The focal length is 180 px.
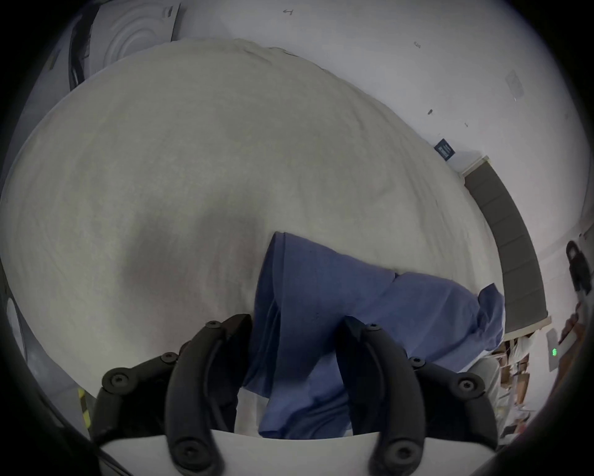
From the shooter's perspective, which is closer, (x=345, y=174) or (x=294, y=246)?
(x=294, y=246)

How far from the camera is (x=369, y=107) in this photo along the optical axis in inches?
17.46

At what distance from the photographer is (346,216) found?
165 mm

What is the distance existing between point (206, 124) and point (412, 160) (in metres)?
0.457

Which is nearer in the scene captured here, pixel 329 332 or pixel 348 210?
pixel 329 332

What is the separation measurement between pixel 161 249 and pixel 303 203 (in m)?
0.114

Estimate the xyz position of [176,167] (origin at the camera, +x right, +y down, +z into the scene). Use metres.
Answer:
(-0.099, -0.059, 0.115)

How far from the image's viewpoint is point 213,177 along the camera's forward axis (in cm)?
12.5

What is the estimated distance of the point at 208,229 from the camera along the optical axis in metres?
0.110

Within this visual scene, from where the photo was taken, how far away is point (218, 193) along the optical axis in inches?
4.81

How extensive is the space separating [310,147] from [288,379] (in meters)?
0.221

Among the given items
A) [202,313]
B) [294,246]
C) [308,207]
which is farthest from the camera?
[308,207]

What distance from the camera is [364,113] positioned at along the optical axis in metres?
0.365

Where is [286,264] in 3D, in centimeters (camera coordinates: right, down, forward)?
(-0.7, 1.8, 11.9)

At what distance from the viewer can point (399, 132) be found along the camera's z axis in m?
0.458

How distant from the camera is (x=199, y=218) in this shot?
110 mm

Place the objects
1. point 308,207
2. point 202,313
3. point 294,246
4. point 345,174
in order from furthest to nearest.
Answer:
1. point 345,174
2. point 308,207
3. point 294,246
4. point 202,313

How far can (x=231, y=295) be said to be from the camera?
0.100 metres

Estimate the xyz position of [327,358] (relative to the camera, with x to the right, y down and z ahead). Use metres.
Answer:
(0.021, 0.082, 0.103)

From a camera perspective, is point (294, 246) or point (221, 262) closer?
point (221, 262)

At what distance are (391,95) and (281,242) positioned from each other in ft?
3.736

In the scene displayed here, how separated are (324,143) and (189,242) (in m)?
0.193
